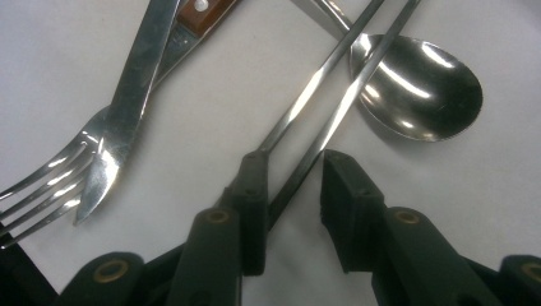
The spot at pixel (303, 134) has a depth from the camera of 11.4 centimetres.
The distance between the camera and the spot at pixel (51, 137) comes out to 12.1 centimetres.
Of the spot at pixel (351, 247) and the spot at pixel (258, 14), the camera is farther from the spot at pixel (258, 14).
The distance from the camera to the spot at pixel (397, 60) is 10.3 centimetres.
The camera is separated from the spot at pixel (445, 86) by 9.6 centimetres.
